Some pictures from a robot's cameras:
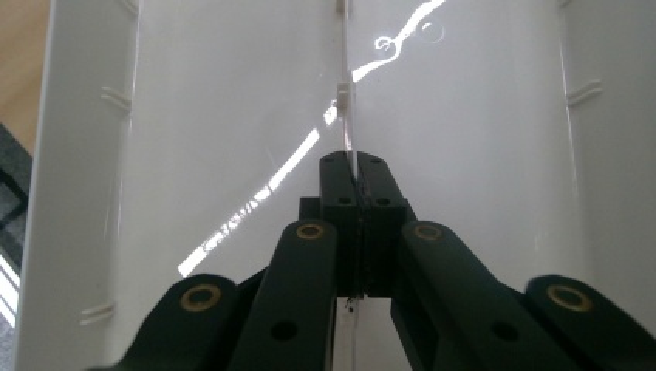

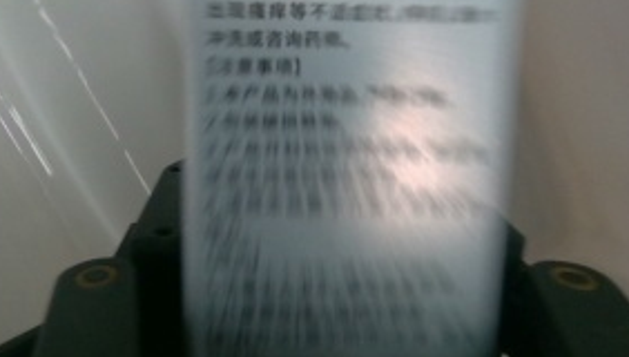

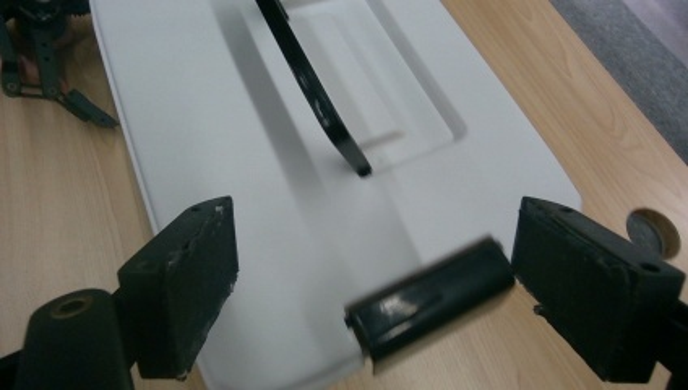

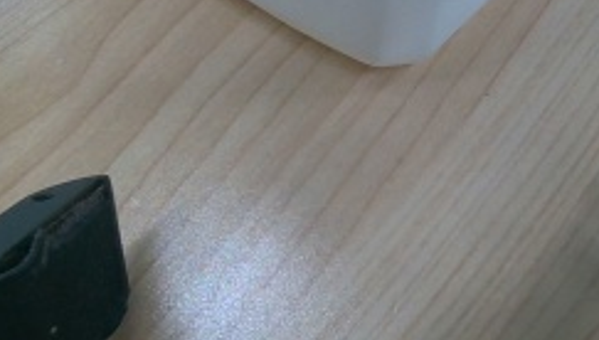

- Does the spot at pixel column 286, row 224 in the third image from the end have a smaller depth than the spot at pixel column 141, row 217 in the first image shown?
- yes
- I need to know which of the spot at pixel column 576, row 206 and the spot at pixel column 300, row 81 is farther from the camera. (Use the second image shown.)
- the spot at pixel column 576, row 206
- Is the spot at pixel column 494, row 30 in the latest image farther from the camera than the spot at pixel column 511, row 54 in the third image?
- no
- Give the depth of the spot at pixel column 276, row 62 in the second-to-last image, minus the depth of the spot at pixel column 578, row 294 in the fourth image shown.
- 17.2 centimeters
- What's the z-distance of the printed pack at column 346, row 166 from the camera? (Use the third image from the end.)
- 6.5 centimeters
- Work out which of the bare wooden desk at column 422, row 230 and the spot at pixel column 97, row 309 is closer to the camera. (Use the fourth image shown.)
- the spot at pixel column 97, row 309
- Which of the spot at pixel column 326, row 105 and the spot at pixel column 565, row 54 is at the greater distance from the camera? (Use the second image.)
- the spot at pixel column 565, row 54
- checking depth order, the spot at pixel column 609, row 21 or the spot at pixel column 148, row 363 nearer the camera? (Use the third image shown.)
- the spot at pixel column 148, row 363
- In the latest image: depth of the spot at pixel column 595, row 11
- 12.3 centimeters
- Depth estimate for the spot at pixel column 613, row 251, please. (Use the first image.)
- 15.5 centimeters
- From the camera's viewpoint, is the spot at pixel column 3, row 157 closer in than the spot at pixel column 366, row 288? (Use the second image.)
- no
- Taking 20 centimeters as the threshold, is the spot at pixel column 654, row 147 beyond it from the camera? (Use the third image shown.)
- yes
